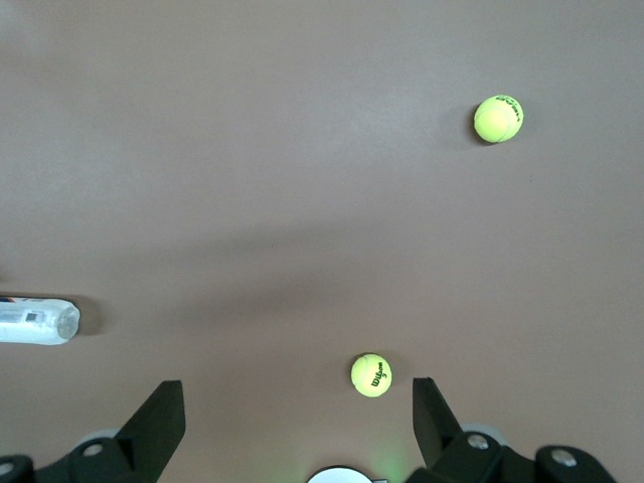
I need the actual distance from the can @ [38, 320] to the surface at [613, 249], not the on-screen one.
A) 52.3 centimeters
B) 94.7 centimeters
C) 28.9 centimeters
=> B
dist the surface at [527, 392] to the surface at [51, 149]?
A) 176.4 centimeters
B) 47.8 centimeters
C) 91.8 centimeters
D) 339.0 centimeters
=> C
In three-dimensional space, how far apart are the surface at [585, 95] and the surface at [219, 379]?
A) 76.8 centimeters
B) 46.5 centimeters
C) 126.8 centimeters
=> A
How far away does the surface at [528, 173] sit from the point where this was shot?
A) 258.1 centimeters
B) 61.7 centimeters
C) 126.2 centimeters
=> B
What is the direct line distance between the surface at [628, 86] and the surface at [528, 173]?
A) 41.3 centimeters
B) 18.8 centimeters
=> B
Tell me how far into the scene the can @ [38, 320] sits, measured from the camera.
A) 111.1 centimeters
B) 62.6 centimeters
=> B
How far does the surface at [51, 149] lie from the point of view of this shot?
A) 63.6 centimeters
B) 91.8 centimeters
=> A
